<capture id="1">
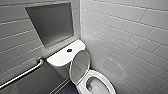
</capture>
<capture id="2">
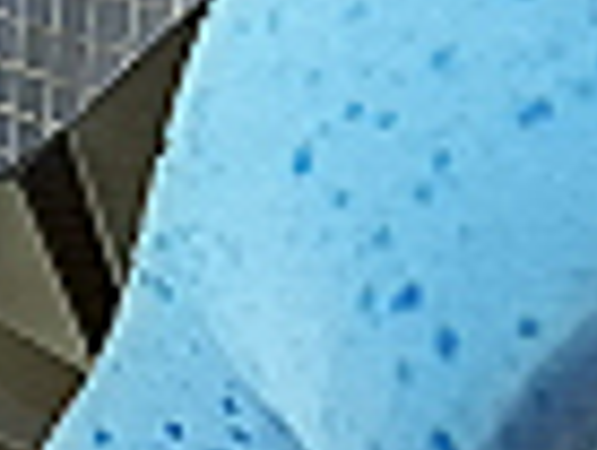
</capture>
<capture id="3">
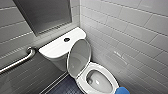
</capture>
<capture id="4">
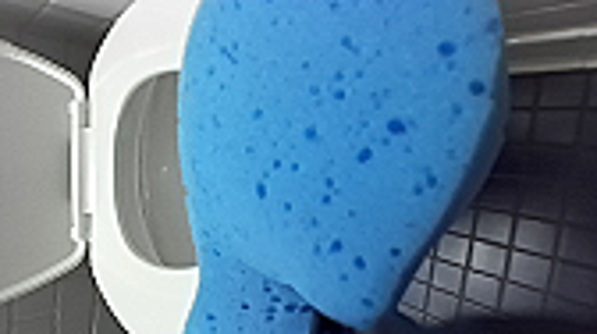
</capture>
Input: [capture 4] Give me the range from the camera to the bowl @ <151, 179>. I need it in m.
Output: That's 0.485 meters.
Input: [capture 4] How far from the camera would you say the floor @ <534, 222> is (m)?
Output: Roughly 0.443 meters.
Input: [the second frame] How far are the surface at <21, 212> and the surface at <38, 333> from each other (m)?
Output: Approximately 0.077 meters.
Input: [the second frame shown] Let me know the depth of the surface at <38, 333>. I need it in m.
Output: I'd estimate 0.471 meters.
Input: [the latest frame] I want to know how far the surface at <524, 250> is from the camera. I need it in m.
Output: 0.453 meters or so.
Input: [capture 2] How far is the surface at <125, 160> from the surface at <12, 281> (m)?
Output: Estimated: 0.107 meters.
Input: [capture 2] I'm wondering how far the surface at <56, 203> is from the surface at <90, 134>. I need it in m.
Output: Estimated: 0.049 meters.
